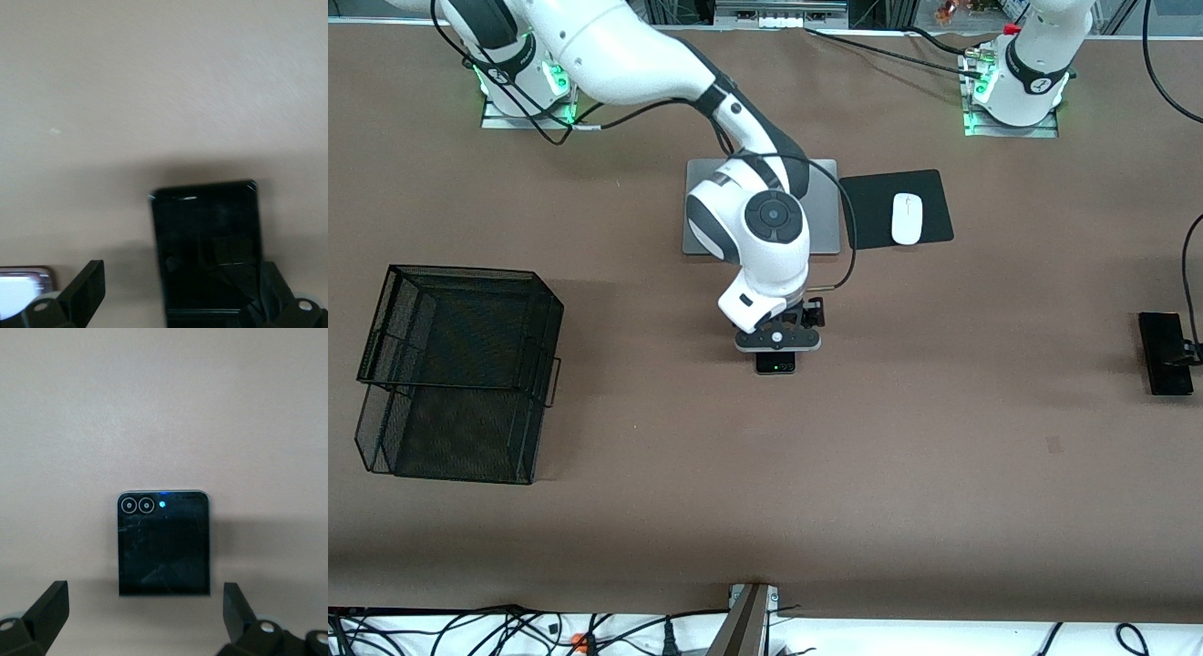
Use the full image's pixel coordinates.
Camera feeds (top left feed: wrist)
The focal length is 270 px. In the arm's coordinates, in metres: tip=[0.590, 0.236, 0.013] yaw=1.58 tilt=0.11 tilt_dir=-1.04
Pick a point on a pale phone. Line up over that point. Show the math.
Pale phone: at (13, 288)
Where the gripper would land: (185, 259)
Error right in the picture ~ -0.122 m
Error up in the picture ~ -0.022 m
Picture right, in the arm's axes = (cos(yaw), sin(yaw)) = (cos(1.58), sin(1.58)) = (-0.009, 1.000)
Picture up, in the arm's axes = (-sin(yaw), cos(yaw)) = (-1.000, -0.009)
Move = error right * picture right + error up * picture up = -0.122 * (-0.009, 1.000) + (-0.022) * (-1.000, -0.009) = (0.023, -0.122) m
New position = tip + move = (0.590, 0.236) + (0.023, -0.122) = (0.613, 0.114) m
Distance to move = sqrt(0.023**2 + (-0.122)**2) = 0.124 m
Lined up already (within 0.02 m)? 0.124 >= 0.02, so no
